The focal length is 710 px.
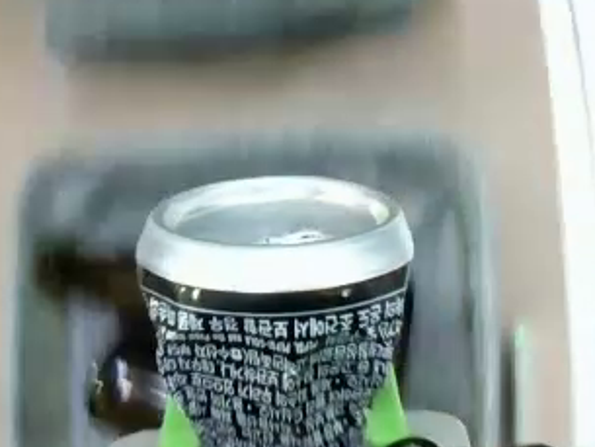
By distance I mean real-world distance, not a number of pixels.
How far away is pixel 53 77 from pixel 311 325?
0.349 metres

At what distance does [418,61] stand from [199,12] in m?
0.128

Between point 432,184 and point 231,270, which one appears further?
point 432,184

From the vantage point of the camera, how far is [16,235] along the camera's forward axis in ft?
1.057

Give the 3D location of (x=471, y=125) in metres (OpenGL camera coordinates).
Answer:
(0.097, 0.054, -0.384)

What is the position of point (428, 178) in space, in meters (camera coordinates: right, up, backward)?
(0.068, 0.023, -0.362)

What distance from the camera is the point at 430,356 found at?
372 mm

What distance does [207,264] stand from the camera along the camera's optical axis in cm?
11.0

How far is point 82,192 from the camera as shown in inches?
14.41

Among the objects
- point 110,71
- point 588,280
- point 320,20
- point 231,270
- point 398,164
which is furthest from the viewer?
point 588,280

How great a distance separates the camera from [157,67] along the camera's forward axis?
0.400 m

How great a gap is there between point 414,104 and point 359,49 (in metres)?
0.044

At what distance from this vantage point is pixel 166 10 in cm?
33.3

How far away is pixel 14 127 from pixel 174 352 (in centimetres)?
33.9

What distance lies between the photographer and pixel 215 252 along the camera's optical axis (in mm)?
111

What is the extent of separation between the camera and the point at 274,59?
39.5cm

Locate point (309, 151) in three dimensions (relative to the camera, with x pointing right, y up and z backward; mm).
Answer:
(6, 33, -326)

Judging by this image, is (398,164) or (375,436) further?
(398,164)

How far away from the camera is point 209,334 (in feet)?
0.360

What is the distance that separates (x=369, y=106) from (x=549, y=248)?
12.8cm

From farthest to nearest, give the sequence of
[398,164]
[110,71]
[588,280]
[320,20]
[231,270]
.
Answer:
[588,280], [110,71], [320,20], [398,164], [231,270]

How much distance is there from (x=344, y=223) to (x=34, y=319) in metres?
0.259
